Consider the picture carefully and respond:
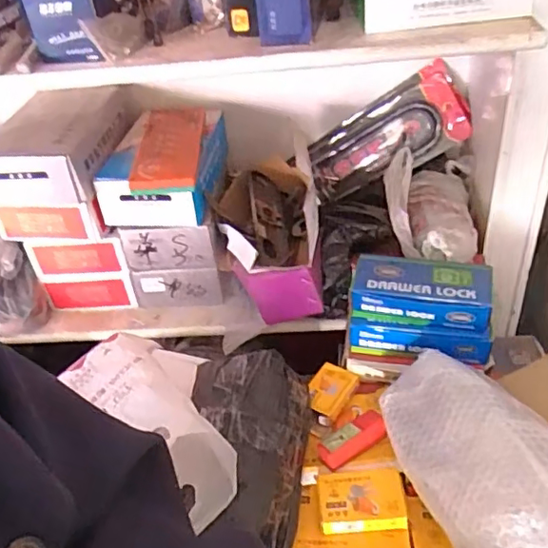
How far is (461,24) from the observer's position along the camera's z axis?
646 millimetres

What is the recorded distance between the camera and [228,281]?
876 millimetres

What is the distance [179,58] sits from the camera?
2.067ft

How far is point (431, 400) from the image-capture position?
649 mm

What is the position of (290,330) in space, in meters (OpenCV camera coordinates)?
(0.025, 0.086, 0.866)

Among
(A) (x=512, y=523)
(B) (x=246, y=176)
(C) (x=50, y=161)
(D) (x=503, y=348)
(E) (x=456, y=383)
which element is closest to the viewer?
(A) (x=512, y=523)

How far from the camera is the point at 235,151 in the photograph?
0.936m

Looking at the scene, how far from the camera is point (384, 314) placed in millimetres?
729

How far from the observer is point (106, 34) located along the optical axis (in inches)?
24.82

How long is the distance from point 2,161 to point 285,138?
412mm

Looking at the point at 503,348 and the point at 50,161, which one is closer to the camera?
the point at 50,161

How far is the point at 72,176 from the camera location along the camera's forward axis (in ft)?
2.362

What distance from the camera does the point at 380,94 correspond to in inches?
37.29

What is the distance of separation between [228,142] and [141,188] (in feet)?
0.850

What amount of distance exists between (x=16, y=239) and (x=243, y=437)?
433 mm

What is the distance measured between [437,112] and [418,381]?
0.450 meters

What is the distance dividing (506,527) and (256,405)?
0.918 ft

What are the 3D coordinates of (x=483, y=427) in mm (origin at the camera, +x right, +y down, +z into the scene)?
(216, 159, 591)

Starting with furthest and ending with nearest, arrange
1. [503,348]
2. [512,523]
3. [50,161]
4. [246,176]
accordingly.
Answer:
[246,176], [503,348], [50,161], [512,523]

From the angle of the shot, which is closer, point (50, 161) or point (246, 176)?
point (50, 161)

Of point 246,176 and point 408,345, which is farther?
point 246,176

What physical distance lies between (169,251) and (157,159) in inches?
5.27

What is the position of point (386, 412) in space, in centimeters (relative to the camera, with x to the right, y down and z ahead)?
(13.5, 16.6, 68.6)
